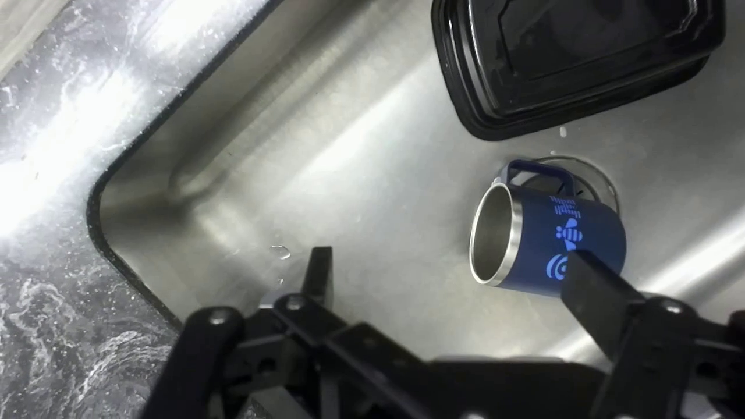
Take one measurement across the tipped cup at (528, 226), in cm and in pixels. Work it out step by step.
True size: about 12.6 cm
Endpoints: (474, 217), (625, 242)
Size in the image = sqrt((625 - 474)^2 + (242 - 217)^2) = 153 px
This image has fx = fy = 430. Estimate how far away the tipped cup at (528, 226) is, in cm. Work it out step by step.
Distance from the camera = focal length * true size / size in the image = 430 * 12.6 / 153 = 35.4 cm
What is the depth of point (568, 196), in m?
0.355
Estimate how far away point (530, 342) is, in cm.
43.3
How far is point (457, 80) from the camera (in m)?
0.374
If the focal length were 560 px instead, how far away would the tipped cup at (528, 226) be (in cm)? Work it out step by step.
Distance from the camera = focal length * true size / size in the image = 560 * 12.6 / 153 = 46.1 cm
